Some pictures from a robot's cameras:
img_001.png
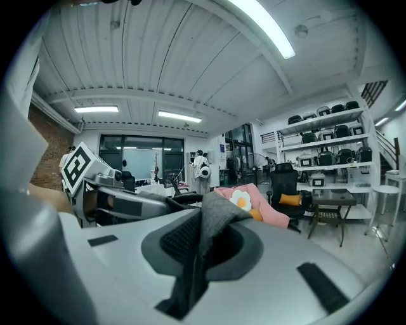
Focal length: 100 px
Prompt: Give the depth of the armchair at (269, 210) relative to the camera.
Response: 0.95 m or so.

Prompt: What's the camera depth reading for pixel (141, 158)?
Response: About 3.56 m from the camera.

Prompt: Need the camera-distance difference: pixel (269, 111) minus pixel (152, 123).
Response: Estimated -1.03 m.

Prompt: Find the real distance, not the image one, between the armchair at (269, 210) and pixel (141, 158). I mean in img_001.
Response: Close to 4.33 m.

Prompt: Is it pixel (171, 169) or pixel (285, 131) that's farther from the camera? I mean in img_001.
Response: Pixel (171, 169) lies farther out.

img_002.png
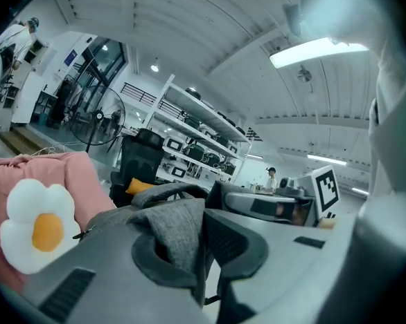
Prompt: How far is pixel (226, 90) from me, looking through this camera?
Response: Estimated at 2.13 m.

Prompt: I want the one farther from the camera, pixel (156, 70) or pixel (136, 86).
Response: I think pixel (136, 86).

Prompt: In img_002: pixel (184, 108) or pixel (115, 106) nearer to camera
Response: Looks like pixel (115, 106).

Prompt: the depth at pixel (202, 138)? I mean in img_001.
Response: Looks like 4.74 m.

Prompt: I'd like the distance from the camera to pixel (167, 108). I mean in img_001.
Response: Estimated at 2.52 m.

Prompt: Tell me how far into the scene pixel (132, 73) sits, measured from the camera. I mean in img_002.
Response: Close to 4.93 m.

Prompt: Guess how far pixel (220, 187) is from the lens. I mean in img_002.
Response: Roughly 0.19 m.

